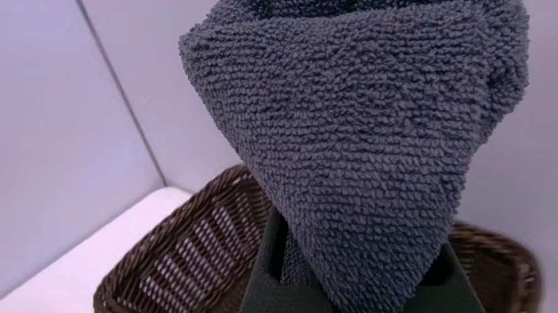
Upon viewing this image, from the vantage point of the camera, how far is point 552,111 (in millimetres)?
230

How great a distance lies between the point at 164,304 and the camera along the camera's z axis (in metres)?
0.390

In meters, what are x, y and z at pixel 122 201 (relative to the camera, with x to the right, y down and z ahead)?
(-0.219, 0.064, 0.619)

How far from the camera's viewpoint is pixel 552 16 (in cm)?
20.9

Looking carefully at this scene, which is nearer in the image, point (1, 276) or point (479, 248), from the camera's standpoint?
point (479, 248)

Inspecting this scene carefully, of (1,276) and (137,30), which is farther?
(1,276)

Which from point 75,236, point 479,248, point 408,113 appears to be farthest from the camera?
point 75,236

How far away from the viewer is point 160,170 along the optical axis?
651mm

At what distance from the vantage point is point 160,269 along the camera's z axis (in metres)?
0.391

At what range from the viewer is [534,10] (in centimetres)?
21.2

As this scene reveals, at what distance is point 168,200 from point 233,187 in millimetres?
218

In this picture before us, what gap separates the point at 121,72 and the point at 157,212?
0.191 m

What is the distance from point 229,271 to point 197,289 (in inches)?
1.50

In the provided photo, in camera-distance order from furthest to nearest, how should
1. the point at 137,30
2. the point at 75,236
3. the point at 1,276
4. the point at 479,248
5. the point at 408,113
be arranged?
the point at 75,236, the point at 1,276, the point at 137,30, the point at 479,248, the point at 408,113

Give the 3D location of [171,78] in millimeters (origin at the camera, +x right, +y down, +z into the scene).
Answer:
(-118, -86, 491)

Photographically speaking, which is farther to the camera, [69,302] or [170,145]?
[170,145]

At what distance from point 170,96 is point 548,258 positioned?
0.411 meters

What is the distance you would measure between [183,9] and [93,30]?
0.194 m

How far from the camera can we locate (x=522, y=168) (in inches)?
10.21

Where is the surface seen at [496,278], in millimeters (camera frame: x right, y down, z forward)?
(149, 83, 285)

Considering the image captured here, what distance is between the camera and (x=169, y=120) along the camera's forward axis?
1.810ft

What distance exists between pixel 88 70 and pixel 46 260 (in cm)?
24.6

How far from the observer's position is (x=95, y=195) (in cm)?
59.0
